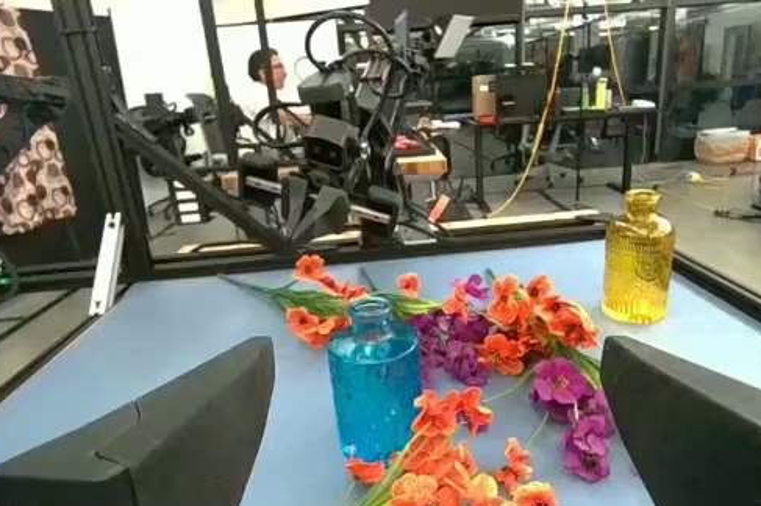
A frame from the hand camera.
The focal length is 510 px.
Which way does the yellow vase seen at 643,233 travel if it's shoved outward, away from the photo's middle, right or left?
Right

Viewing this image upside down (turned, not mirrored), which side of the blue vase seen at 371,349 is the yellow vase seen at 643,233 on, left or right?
Left

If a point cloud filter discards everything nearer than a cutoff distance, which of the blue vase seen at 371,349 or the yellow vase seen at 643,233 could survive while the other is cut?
The yellow vase

